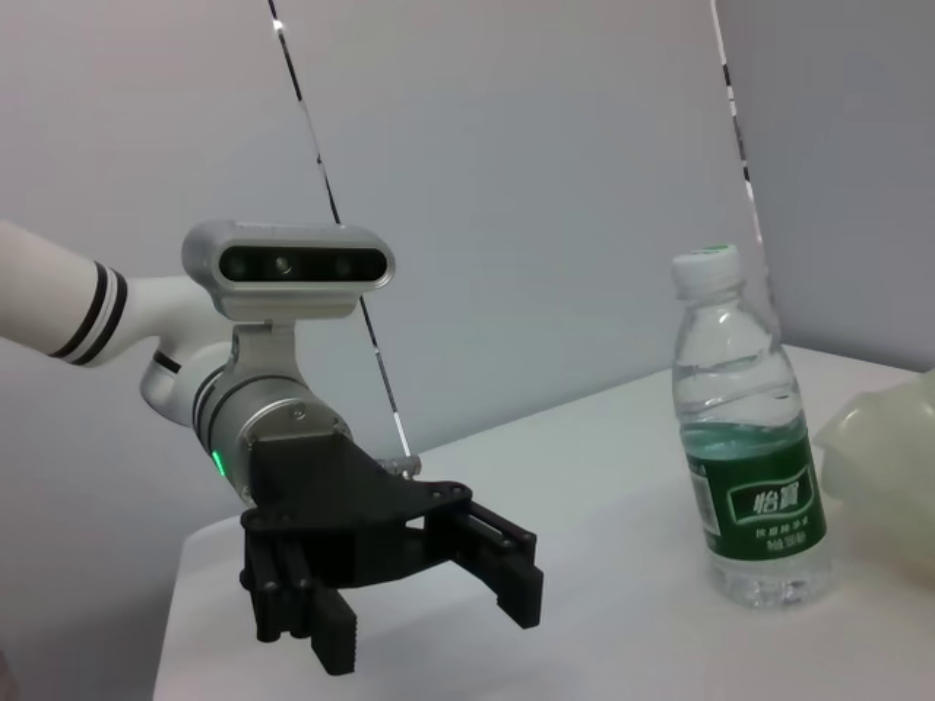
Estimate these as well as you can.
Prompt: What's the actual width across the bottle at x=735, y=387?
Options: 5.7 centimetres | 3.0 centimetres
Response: 5.7 centimetres

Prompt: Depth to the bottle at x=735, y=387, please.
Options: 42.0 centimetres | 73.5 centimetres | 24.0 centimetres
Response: 42.0 centimetres

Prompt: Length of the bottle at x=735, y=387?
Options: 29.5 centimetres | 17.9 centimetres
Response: 17.9 centimetres

